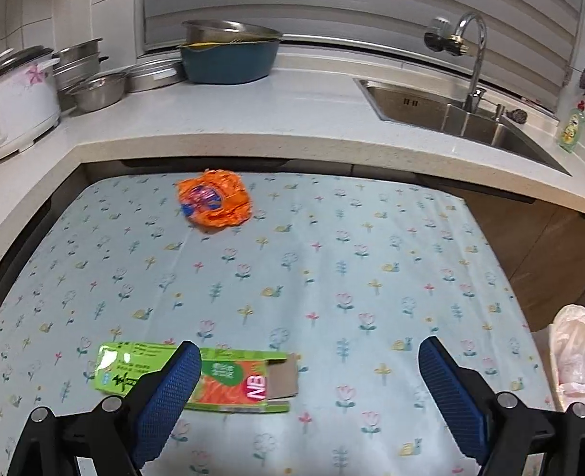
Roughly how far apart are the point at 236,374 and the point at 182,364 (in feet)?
0.403

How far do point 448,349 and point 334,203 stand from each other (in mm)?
243

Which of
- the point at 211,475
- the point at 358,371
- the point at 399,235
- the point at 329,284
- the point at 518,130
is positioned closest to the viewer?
the point at 211,475

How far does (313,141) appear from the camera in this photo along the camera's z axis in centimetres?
42.2

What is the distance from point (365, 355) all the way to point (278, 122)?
14.56 inches

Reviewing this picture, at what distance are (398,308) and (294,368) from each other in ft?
0.403

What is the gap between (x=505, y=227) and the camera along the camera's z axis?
52.0 centimetres

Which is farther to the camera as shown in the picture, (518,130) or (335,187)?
(518,130)

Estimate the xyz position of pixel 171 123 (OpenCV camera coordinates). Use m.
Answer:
(-0.211, -0.200, 0.454)

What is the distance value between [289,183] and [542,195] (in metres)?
0.511

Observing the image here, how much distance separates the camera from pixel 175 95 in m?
0.605

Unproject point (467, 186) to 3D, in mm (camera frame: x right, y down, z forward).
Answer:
(307, -96, 450)

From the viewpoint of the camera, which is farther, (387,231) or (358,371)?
(387,231)

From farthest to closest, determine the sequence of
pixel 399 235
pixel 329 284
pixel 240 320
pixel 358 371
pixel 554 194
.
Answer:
pixel 554 194 → pixel 399 235 → pixel 329 284 → pixel 240 320 → pixel 358 371

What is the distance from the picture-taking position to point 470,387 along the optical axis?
0.230ft

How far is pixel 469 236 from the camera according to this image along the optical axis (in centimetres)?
36.6

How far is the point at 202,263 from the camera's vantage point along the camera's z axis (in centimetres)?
31.4

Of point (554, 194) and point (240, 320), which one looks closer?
point (240, 320)

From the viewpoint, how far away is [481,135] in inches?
31.29

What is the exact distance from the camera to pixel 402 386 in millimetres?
214

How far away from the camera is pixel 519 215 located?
0.494 meters

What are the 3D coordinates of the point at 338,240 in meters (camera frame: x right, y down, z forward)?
(0.055, 0.002, 0.348)

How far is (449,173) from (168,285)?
0.451 meters
